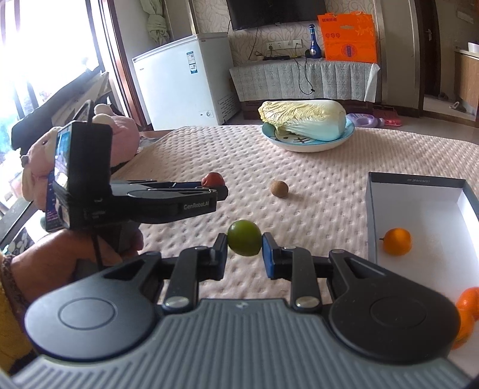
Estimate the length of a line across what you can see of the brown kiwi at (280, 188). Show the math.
Real span: about 2.8 cm
Edges: (269, 187), (288, 190)
Span in the image = sqrt((288 - 269)^2 + (190 - 187)^2) = 19 px
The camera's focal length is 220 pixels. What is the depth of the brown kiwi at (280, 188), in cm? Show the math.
Depth = focal length * real span / span in the image = 220 * 2.8 / 19 = 32.4 cm
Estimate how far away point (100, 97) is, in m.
1.068
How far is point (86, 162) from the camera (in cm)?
12.0
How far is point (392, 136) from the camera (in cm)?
41.9
